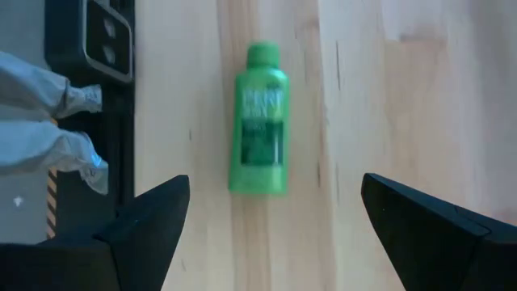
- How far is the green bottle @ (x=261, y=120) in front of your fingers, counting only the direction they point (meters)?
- Roughly 0.059 meters.
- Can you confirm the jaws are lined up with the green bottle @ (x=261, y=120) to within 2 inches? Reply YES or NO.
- YES
